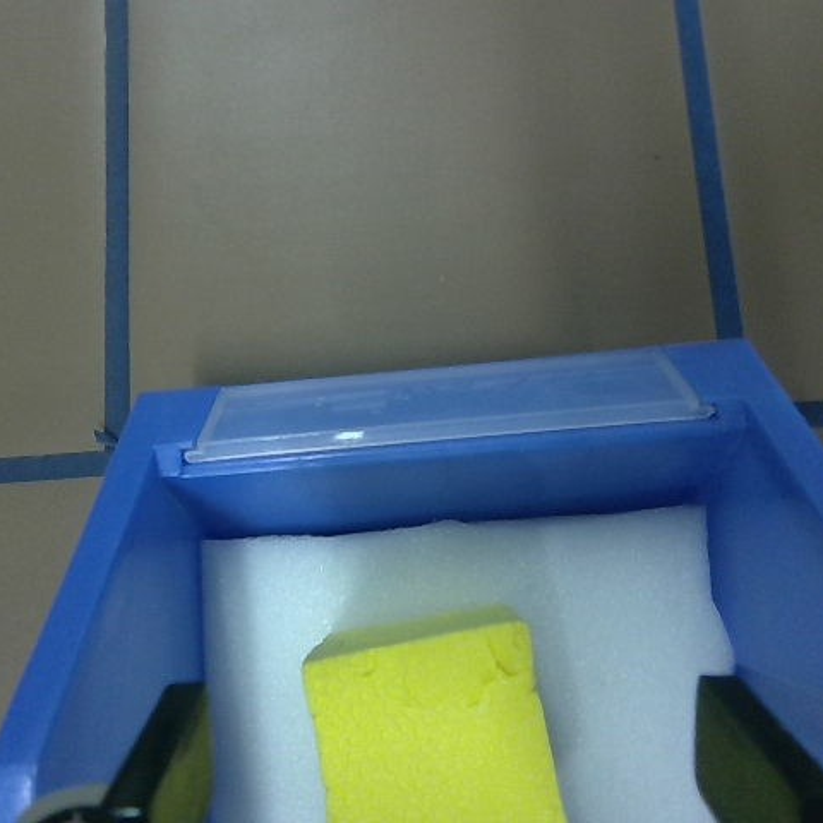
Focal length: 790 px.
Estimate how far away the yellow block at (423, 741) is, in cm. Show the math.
Actual span ≈ 5.5 cm
Endpoints: (321, 761), (543, 718)
Span in the image = √((543 - 321)² + (761 - 718)²) = 226 px
Distance from the camera = focal length × actual span / span in the image = 790 × 5.5 / 226 = 19.2 cm
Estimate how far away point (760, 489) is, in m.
0.220
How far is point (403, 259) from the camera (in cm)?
31.1
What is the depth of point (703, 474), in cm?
24.5
